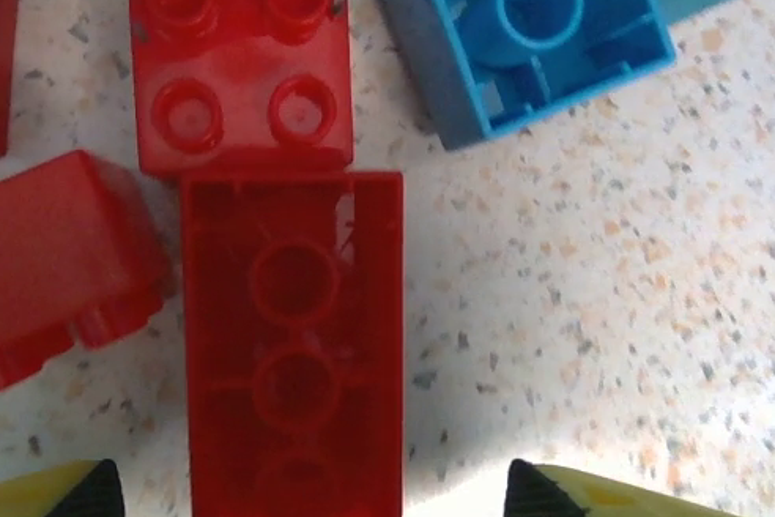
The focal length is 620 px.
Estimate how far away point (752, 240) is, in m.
0.118
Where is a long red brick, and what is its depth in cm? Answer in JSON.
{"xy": [295, 380], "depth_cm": 9.2}
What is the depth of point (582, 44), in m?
0.096
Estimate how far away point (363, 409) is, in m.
0.093
